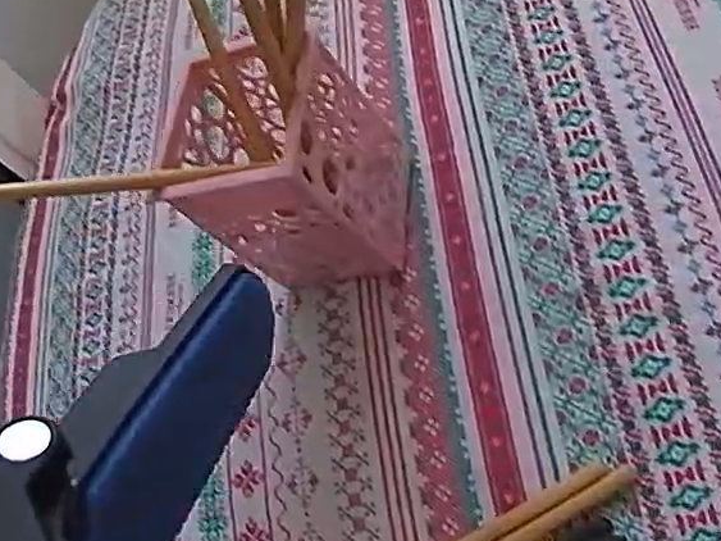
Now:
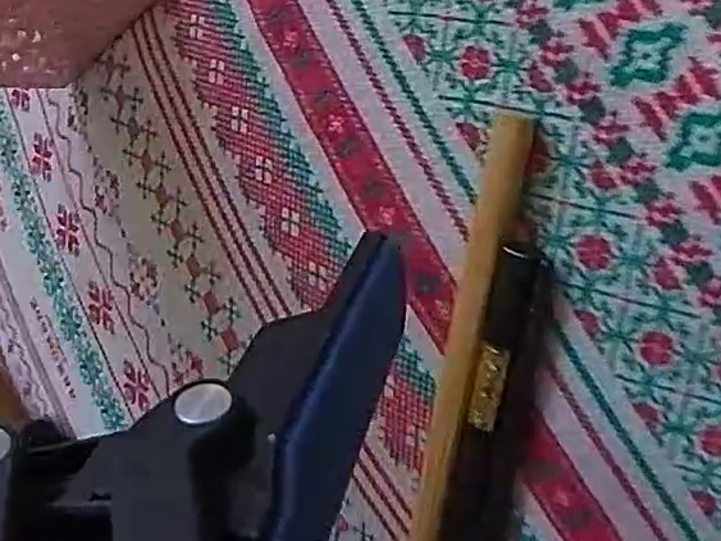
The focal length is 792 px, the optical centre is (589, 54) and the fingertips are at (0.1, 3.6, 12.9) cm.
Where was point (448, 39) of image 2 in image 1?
[568, 370]
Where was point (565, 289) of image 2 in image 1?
out of view
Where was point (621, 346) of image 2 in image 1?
out of view
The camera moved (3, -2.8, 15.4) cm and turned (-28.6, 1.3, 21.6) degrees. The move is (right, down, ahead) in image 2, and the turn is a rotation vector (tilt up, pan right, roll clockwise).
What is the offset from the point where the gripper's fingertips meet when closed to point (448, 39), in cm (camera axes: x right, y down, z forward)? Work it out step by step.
Same point in image 1: (568, 370)
Lens distortion: too large to triangulate
Estimated depth: about 15.3 cm
Right of the camera = (x - centre x) * depth / focal length = (448 - 589) * 15.3 / 792 = -2.7 cm
Down from the camera = (y - centre y) * depth / focal length = (39 - 54) * 15.3 / 792 = -0.3 cm
Offset = (right, down, depth) - fingertips = (-2.7, -0.3, 15.3) - (0.1, 3.6, 12.9) = (-2.8, -3.9, 2.4) cm
If I closed now, would that point be between the fingertips? no
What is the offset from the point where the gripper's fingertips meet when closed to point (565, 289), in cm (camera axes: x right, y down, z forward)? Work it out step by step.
Same point in image 1: out of view, so can't triangulate
Estimated depth: about 14.2 cm
Right of the camera = (x - centre x) * depth / focal length = (565 - 589) * 14.2 / 792 = -0.4 cm
Down from the camera = (y - centre y) * depth / focal length = (289 - 54) * 14.2 / 792 = 4.2 cm
Offset = (right, down, depth) - fingertips = (-0.4, 4.2, 14.2) - (0.1, 3.6, 12.9) = (-0.5, 0.6, 1.3) cm
If I closed now, would that point be between the fingertips? maybe
